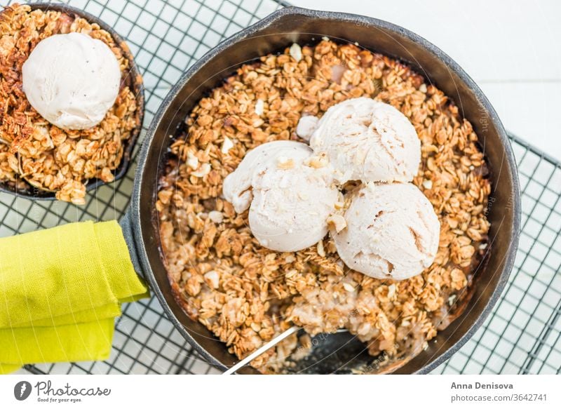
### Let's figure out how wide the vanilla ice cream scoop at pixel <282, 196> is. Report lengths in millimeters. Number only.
50

